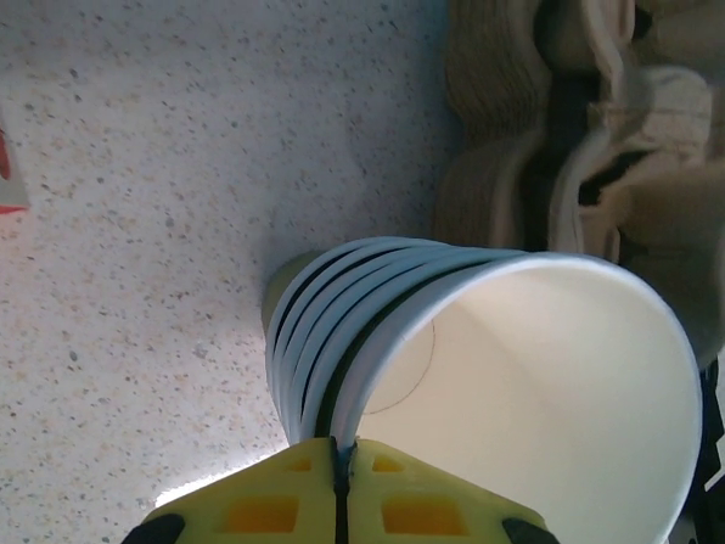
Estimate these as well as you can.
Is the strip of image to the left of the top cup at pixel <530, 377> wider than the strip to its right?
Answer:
Yes.
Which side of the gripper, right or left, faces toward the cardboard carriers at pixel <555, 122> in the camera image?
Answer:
Right.
